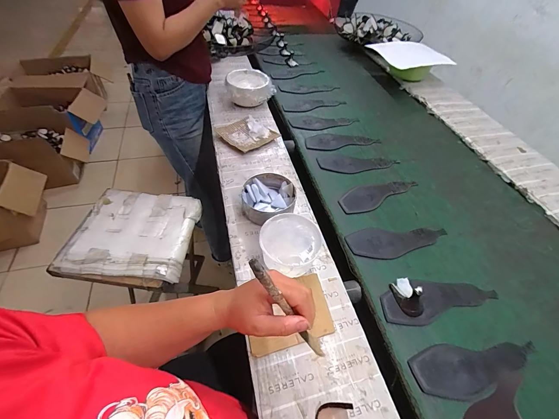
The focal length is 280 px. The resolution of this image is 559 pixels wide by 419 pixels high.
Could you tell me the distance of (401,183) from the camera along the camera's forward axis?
738 mm

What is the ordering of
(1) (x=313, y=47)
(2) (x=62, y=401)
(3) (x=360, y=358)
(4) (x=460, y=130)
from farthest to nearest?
(1) (x=313, y=47) > (4) (x=460, y=130) > (3) (x=360, y=358) > (2) (x=62, y=401)

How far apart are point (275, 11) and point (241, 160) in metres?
1.348

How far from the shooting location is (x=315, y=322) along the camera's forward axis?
0.468m

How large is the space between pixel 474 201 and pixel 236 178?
24.40 inches

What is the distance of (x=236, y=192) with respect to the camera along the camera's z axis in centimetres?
66.3

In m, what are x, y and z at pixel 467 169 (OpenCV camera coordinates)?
(0.547, -0.118, 0.803)

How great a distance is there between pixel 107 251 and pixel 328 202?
0.578m

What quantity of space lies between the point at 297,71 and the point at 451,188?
76.5 centimetres

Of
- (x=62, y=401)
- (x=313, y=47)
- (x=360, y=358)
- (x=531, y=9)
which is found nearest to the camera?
(x=62, y=401)

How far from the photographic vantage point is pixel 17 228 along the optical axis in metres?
1.381

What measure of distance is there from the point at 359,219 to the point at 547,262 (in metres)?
0.417

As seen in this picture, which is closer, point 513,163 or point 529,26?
point 513,163

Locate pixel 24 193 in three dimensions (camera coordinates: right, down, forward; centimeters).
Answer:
(-141.3, -8.8, 152.8)

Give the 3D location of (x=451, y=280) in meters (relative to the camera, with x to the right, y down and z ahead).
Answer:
(0.345, 0.144, 0.554)

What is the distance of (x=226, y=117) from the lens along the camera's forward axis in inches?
34.77

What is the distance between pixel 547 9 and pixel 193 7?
186.7 cm

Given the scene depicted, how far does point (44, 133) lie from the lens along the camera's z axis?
1.738 metres

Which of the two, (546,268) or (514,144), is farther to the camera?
(514,144)

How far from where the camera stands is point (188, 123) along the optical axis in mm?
924

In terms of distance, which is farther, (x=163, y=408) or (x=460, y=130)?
(x=460, y=130)

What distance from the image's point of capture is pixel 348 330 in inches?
18.35

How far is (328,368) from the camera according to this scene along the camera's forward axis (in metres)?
0.427
